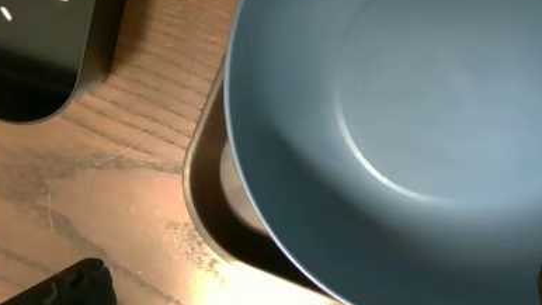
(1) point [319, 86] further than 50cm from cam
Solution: no
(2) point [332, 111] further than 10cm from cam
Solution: yes
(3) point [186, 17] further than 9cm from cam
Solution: yes
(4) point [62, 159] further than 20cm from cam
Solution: yes
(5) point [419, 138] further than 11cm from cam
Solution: yes
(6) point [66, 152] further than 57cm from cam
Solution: no
